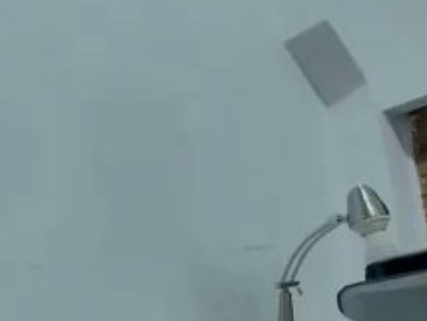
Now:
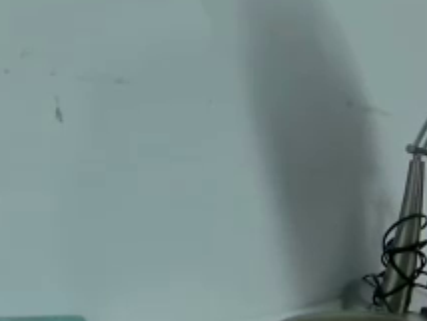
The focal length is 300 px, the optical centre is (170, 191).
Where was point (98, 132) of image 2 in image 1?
[21, 306]
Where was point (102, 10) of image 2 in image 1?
[20, 204]
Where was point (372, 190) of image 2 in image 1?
[257, 312]
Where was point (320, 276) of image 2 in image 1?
out of view
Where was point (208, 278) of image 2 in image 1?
out of view
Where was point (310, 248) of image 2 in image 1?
out of view
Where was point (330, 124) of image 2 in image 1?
[213, 268]
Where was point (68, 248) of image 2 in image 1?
out of view
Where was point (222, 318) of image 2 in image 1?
out of view
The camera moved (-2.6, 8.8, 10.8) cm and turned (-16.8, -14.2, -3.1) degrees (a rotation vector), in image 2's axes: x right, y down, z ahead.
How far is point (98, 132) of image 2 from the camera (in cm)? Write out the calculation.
Match in image 1: (21, 306)
Lens distortion: too large to triangulate
Depth: about 30.4 cm
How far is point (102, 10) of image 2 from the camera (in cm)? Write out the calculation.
Match in image 1: (20, 204)
Lens distortion: too large to triangulate
Depth: about 29.0 cm
